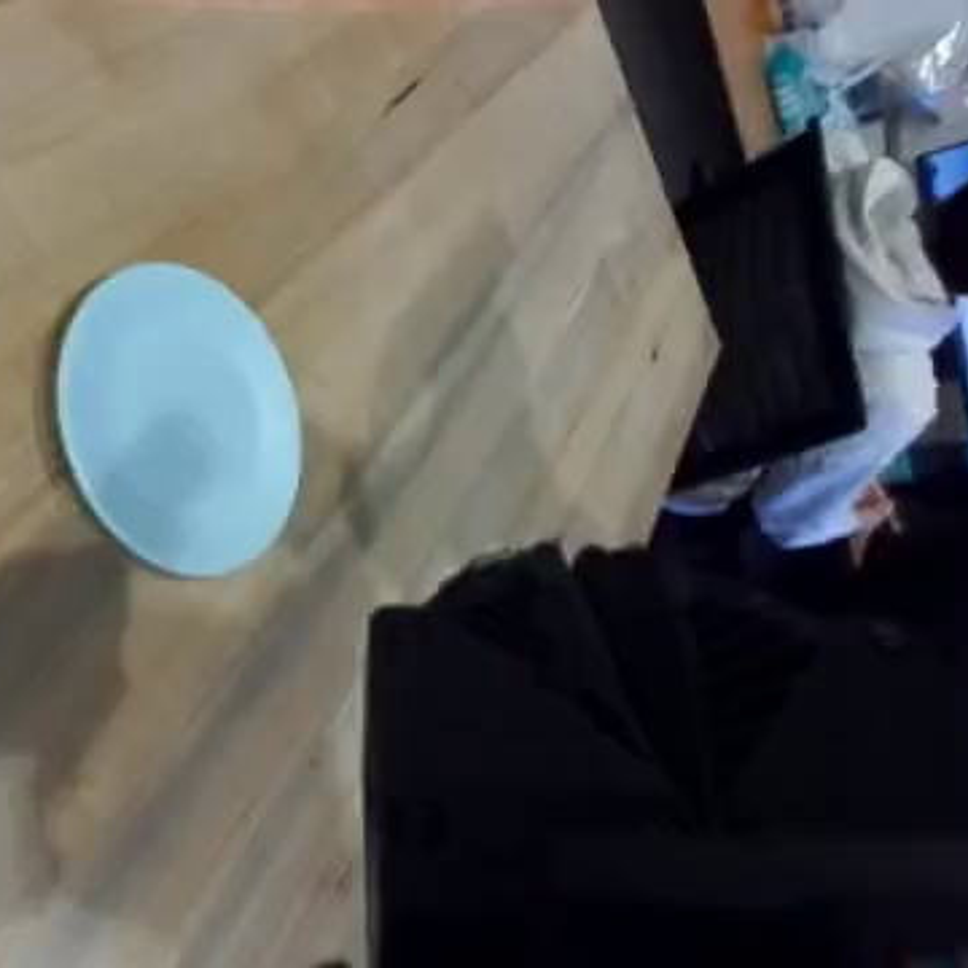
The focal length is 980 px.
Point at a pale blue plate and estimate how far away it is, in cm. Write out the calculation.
Pixel: (176, 401)
Opposite edges: (178, 267), (178, 574)
Apparent size = 574 − 267 = 307 px
Real size ≈ 11.2 cm
Depth = focal length × real size ÷ apparent size = 980 × 11.2 ÷ 307 = 35.8 cm
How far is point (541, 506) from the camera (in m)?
0.570
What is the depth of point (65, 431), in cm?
31.1
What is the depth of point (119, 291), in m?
0.336
